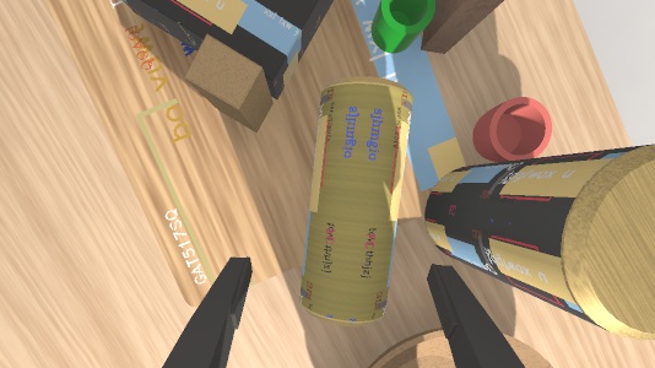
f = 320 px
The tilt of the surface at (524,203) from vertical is 0°.
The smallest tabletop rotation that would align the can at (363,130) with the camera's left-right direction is 84°.
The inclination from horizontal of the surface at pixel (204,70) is 0°.
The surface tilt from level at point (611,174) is 45°.
